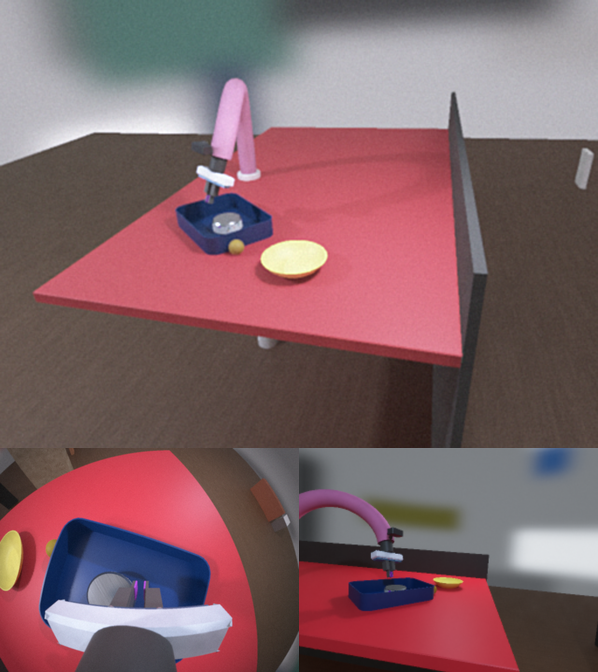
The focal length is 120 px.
Operator: how far away is the bin @ x=125, y=557 from the camera in this shot
Measure in centimetres. Digits only.
Robot: 23.4
Operator: Quick sanity check: the can @ x=106, y=587 more than 10 centimeters out from the camera?
Robot: yes
Operator: Find the difference in distance from the camera, pixel x=198, y=469 versus pixel x=161, y=475. Measure in centimetres. Digits only.
Robot: 118.5
Operator: Can you tell me whether pixel x=245, y=625 or pixel x=70, y=520 is closer to the camera?
Robot: pixel x=70, y=520
Operator: Check which of the bowl @ x=13, y=559 and pixel x=204, y=456 is farther from the camera.
Robot: pixel x=204, y=456
Operator: Along the viewing direction, how far away is pixel x=11, y=569? Measure in centimetres. Digits only.
Robot: 18.2
